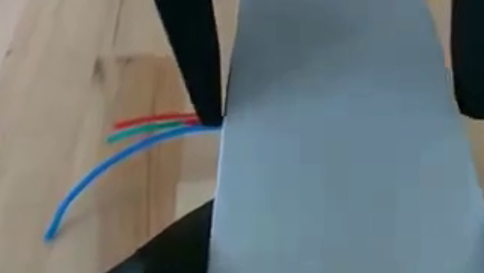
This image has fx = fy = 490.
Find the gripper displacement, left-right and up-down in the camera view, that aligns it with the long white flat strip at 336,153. 0.4cm left and 1.7cm up
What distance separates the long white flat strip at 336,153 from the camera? 9.6cm
